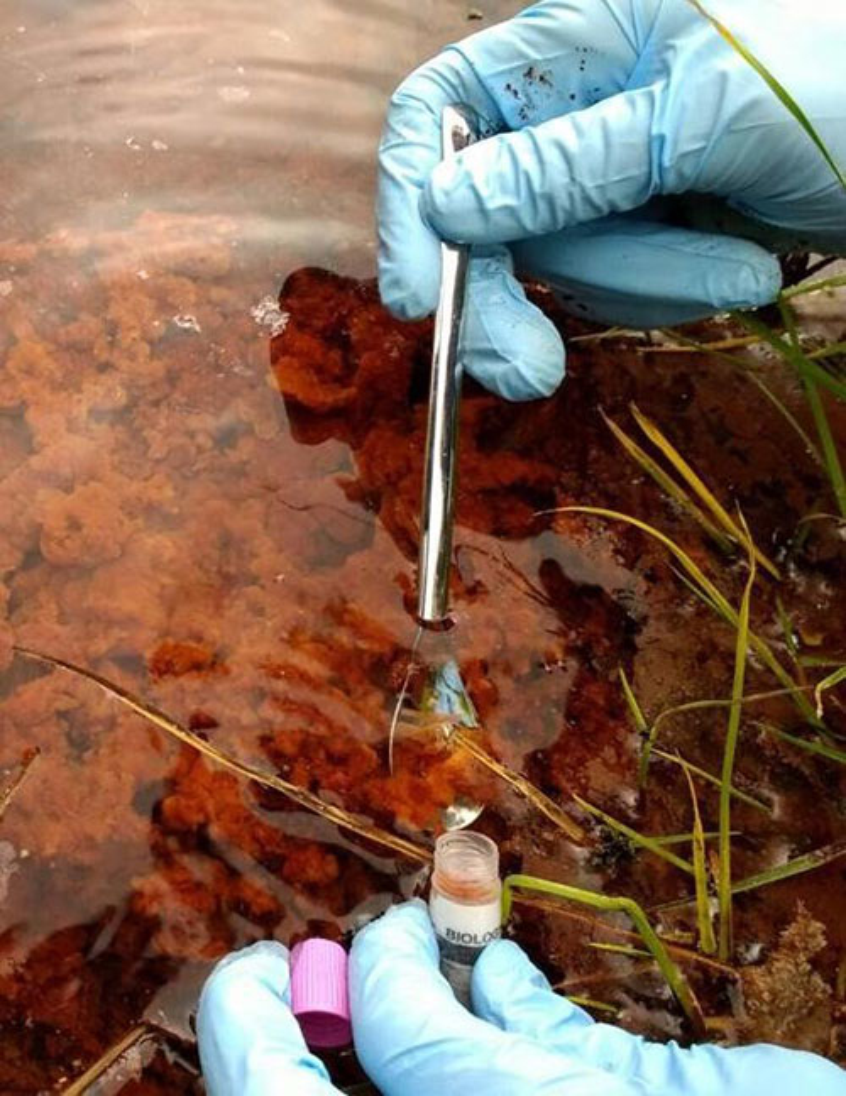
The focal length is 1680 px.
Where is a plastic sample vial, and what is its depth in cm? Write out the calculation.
Location: (464, 904)
Edge pixels: (461, 1002), (467, 831)
Apparent size = √((467 − 461)² + (1002 − 831)²) = 171 px
Actual size ≈ 3.2 cm
Depth = focal length × actual size / apparent size = 1680 × 3.2 / 171 = 31.4 cm
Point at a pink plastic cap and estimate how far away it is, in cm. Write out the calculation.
Location: (320, 993)
Edge pixels: (315, 937), (327, 1049)
Apparent size = √((327 − 315)² + (1049 − 937)²) = 113 px
Actual size ≈ 2.1 cm
Depth = focal length × actual size / apparent size = 1680 × 2.1 / 113 = 31.2 cm
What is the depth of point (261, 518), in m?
0.373
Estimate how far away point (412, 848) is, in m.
0.337
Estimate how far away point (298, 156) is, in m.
0.434
